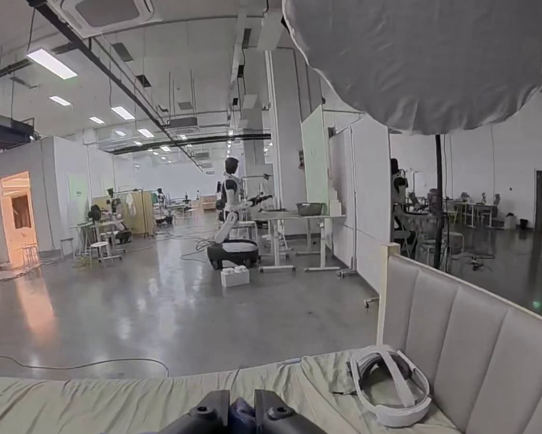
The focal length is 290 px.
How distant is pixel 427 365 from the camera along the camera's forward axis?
679 millimetres

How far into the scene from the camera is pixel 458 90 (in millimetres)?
768

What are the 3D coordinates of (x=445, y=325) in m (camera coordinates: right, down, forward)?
(0.452, 0.251, 0.632)

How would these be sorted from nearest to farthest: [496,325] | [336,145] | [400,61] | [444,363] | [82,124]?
[496,325]
[444,363]
[400,61]
[336,145]
[82,124]

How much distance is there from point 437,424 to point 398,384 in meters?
0.160

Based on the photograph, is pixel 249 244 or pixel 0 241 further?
pixel 0 241

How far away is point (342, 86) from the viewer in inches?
36.26

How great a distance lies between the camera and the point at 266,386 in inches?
30.94

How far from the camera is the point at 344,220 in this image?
147.46 inches

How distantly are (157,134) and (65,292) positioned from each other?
15.814ft

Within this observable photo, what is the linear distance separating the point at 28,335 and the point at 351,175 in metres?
3.920

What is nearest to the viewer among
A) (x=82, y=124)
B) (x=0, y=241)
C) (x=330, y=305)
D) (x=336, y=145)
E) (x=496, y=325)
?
(x=496, y=325)

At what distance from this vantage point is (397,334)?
841 mm

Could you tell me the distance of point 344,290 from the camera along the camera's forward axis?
9.887 ft

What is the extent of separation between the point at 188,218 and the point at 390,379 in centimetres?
641.1

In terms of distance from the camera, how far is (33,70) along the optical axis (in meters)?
4.732

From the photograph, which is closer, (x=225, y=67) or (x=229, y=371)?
(x=229, y=371)

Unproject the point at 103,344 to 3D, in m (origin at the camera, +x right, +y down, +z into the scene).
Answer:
(-1.390, 1.010, 1.995)

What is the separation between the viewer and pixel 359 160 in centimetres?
311.9

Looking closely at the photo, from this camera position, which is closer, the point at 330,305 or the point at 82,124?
the point at 330,305

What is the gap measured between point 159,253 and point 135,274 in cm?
133.1

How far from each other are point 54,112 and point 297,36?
7.567m

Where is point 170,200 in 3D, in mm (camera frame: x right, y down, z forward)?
(-2428, -456, 6940)
